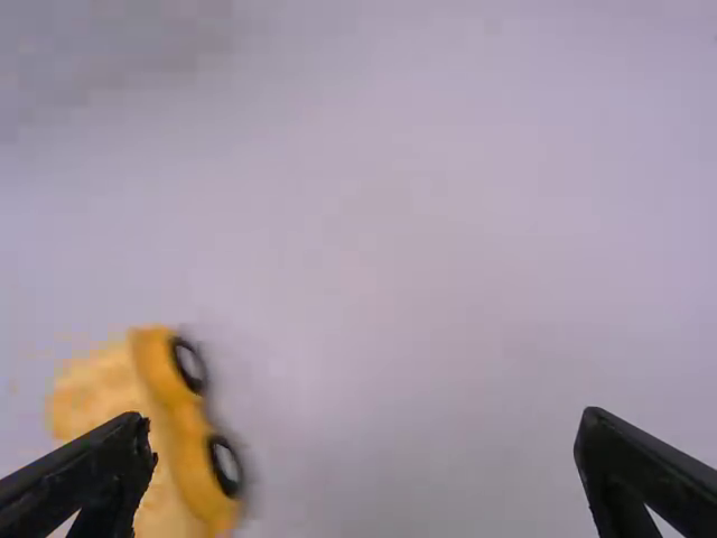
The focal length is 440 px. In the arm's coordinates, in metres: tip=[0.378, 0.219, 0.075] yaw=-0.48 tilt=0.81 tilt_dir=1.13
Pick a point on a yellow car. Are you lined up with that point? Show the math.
Yellow car: pixel (150, 374)
Where the gripper would land if lowered straight down: (375, 437)
Offset right in the picture: about -0.092 m
Offset up in the picture: about 0.024 m
Picture right, in the arm's axes = (cos(yaw), sin(yaw)) = (cos(-0.48), sin(-0.48)) = (0.887, -0.462)
Picture up, in the arm's axes = (-sin(yaw), cos(yaw)) = (0.462, 0.887)
Move = offset right * picture right + offset up * picture up = -0.092 * (0.887, -0.462) + 0.024 * (0.462, 0.887) = (-0.071, 0.064) m
Target = tip + move = (0.378, 0.219) + (-0.071, 0.064) = (0.307, 0.283) m
Distance to move = sqrt((-0.071)^2 + 0.064^2) = 0.096 m
Lined up (within 0.02 m)? 0.096 >= 0.02, so no
